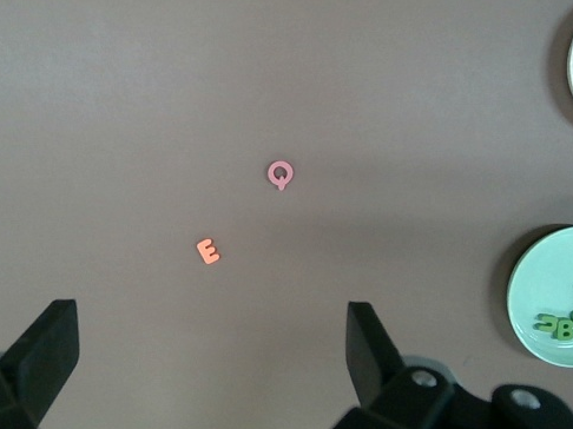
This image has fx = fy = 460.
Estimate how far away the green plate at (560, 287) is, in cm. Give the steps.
Physical span ≈ 18.7 cm
Edges: (560, 230), (560, 365)
Apparent span = 365 − 230 = 135 px
Depth = focal length × physical span / apparent span = 460 × 18.7 / 135 = 63.7 cm
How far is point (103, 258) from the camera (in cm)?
62.5
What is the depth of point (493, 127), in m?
0.618
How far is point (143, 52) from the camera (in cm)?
59.9
